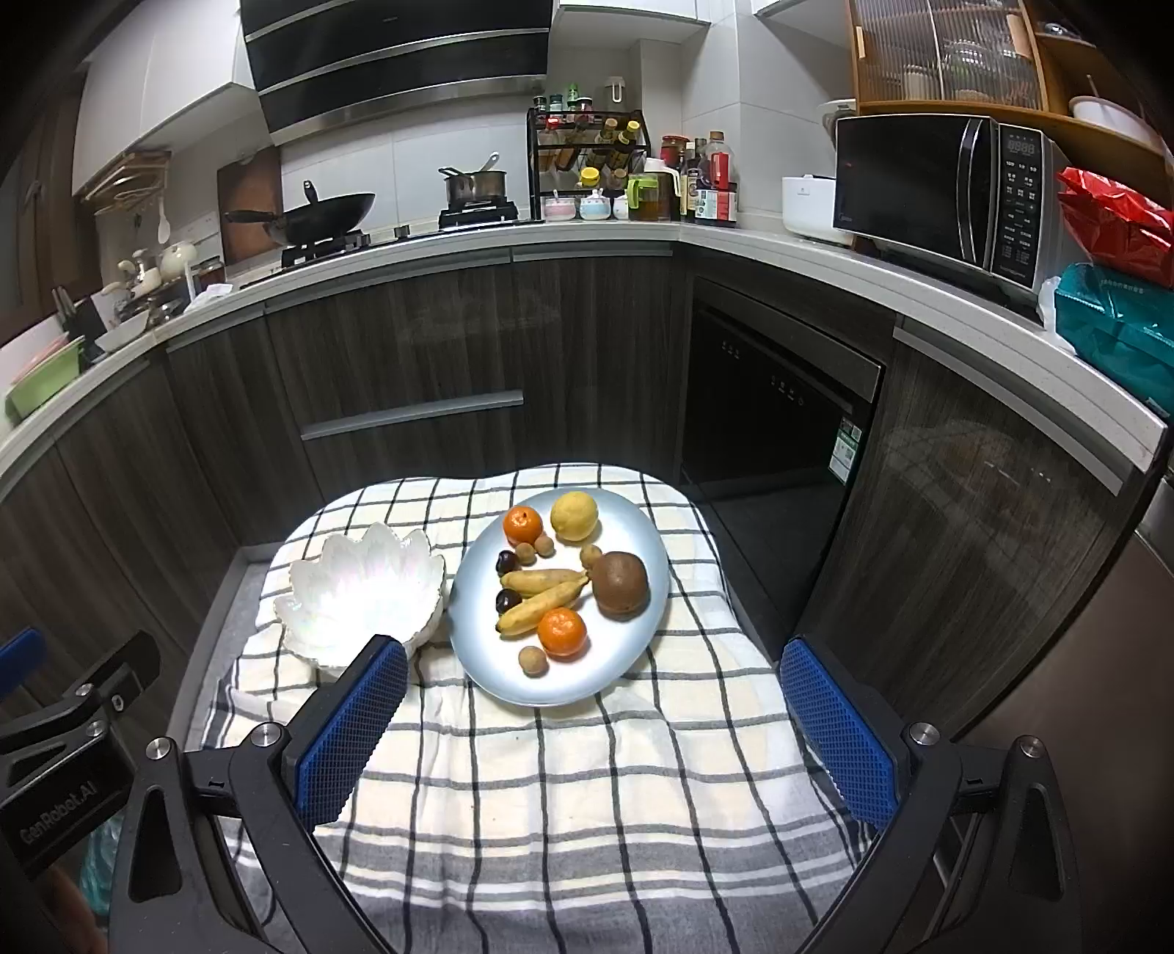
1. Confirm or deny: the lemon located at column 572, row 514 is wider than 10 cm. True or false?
False
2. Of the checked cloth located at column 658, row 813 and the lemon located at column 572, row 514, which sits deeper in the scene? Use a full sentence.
Between the checked cloth located at column 658, row 813 and the lemon located at column 572, row 514, the greater distance from the camera belongs to the lemon.
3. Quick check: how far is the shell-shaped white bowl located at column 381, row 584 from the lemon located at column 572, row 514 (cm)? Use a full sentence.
The actual distance between the shell-shaped white bowl located at column 381, row 584 and the lemon located at column 572, row 514 is close to 24.3 cm.
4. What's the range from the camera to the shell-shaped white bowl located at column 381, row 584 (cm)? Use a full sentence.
Looking through the camera, the shell-shaped white bowl located at column 381, row 584 is about 48.5 cm away.
